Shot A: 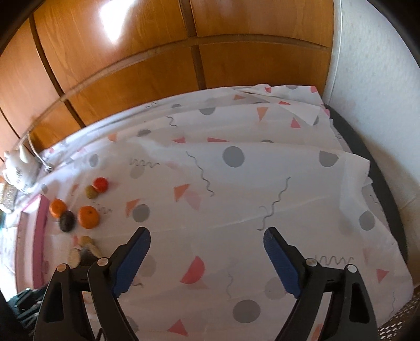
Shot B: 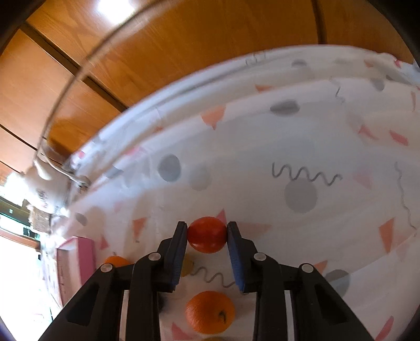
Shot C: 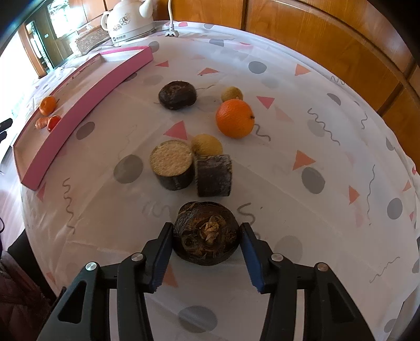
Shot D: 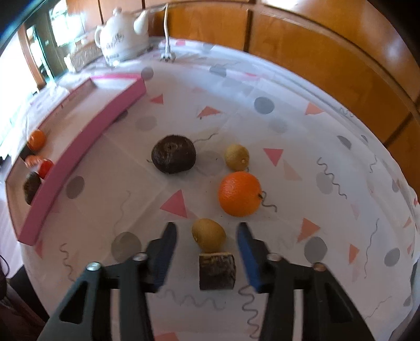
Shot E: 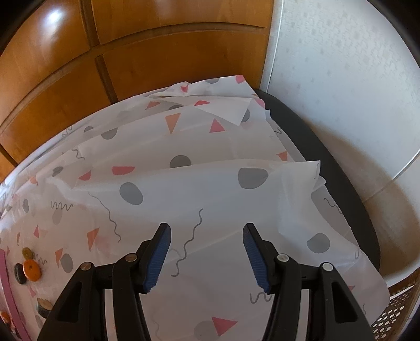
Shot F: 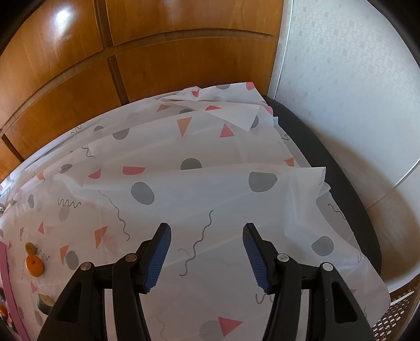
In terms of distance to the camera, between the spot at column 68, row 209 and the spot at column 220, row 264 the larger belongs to the spot at column 68, row 209.
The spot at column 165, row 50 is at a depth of 229 millimeters.
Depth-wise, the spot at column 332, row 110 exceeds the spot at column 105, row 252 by 70 millimeters.
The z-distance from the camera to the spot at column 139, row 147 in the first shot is 292 millimeters.
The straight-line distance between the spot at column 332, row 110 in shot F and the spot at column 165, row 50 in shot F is 361 millimeters.
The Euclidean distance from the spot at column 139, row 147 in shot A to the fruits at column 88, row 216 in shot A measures 161 millimeters.
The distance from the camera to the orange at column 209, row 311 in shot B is 87 millimeters.
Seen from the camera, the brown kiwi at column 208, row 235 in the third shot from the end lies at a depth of 118 millimeters.
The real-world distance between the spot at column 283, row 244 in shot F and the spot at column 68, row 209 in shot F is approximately 324 millimeters.
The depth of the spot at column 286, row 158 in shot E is 233 millimeters.
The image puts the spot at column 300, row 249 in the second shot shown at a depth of 104 millimeters.
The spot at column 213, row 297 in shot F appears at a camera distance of 142 millimeters.
